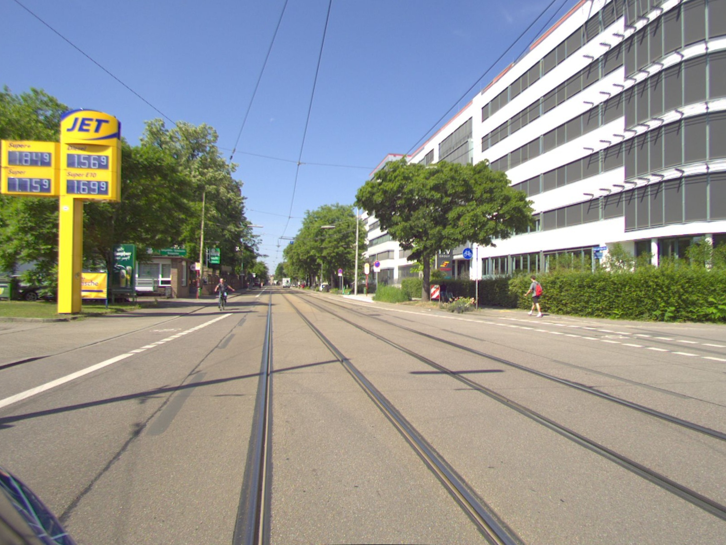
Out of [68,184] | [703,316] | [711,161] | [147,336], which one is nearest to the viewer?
[147,336]

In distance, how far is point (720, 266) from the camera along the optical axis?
1897 centimetres

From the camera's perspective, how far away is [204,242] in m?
50.4

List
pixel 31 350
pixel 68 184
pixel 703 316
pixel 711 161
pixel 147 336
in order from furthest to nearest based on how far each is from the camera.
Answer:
pixel 711 161
pixel 68 184
pixel 703 316
pixel 147 336
pixel 31 350

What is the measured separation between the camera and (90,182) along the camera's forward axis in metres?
18.4

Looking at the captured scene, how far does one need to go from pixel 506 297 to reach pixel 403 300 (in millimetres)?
9365

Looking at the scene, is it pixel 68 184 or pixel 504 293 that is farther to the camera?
pixel 504 293

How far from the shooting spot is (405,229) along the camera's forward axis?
28238 mm

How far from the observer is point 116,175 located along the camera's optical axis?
18.7 metres

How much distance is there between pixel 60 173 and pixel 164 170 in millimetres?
9093

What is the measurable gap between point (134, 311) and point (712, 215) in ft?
98.2

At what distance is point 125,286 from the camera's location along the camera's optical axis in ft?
81.5

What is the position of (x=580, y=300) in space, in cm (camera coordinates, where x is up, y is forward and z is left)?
(-122, 1950, -954)

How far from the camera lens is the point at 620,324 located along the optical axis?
16.7 metres

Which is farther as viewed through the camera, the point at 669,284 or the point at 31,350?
the point at 669,284

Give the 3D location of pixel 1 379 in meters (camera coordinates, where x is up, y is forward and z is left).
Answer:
(-1.71, 7.70, 5.92)

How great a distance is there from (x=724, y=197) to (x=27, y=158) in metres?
31.9

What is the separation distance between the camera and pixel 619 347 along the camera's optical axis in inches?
421

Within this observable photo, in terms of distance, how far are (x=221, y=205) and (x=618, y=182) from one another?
4838cm

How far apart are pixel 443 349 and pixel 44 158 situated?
1735 cm

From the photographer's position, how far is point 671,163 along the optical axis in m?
24.3

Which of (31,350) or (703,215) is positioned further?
(703,215)

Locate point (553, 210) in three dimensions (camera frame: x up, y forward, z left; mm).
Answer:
(4672, 34419, -14789)
